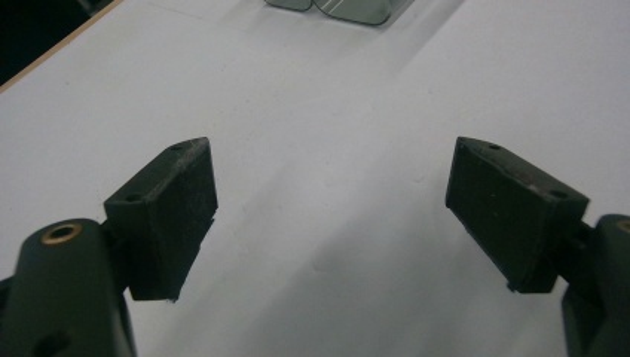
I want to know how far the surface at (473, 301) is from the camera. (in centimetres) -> 10.0
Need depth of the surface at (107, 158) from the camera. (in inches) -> 7.9
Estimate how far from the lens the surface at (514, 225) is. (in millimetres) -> 78
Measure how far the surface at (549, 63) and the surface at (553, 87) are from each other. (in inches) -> 0.5
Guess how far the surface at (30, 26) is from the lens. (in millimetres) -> 1196
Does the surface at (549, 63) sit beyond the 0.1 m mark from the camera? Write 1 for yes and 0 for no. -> 1
